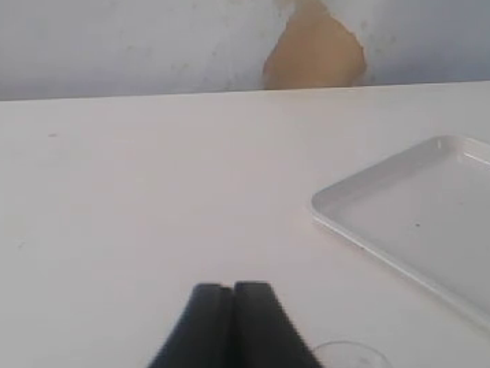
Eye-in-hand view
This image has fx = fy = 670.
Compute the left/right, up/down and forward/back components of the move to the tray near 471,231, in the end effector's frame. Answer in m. Right 0.171 metres, down 0.151 metres, forward 0.315 metres
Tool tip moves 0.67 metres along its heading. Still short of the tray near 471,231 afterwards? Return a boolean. False
